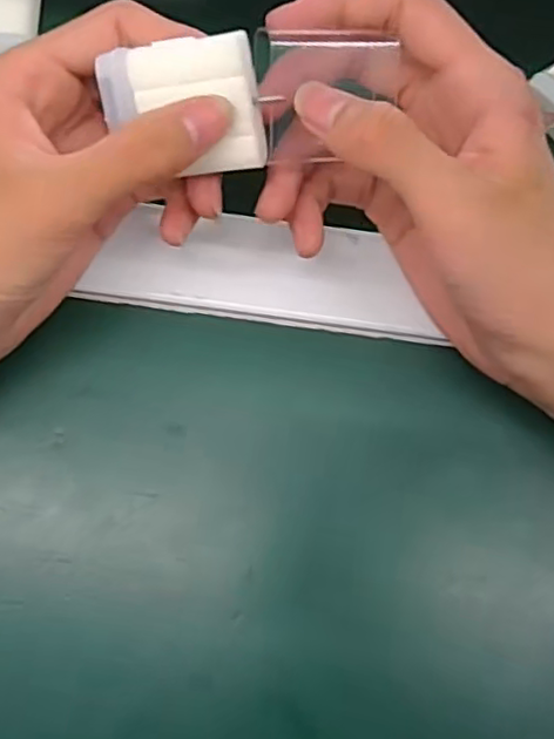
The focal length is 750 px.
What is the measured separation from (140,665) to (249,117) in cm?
18.1

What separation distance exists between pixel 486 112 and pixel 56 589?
0.209m

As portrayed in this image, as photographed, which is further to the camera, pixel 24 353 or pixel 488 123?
pixel 24 353

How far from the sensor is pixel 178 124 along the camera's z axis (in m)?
0.213

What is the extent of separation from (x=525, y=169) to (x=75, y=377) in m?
0.173

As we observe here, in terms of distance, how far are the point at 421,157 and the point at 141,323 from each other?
0.128 m

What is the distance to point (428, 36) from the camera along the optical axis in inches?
8.64

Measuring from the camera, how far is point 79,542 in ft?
0.892

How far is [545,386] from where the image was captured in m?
0.239

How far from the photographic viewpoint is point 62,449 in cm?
27.8

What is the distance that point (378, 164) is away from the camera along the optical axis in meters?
0.209

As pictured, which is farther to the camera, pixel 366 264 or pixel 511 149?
pixel 366 264

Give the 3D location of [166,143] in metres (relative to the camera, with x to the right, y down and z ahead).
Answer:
(-0.032, -0.066, 0.211)

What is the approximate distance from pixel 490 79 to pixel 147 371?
0.156m

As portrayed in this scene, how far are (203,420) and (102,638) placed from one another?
0.077m

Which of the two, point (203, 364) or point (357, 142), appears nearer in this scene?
point (357, 142)

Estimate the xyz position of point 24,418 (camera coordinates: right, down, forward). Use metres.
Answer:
(-0.091, 0.015, 0.279)

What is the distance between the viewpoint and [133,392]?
0.919 feet

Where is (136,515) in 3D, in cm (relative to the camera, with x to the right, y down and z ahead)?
(-4.9, 4.8, 27.4)

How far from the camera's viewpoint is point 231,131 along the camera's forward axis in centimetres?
22.3

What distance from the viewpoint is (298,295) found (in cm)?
28.5
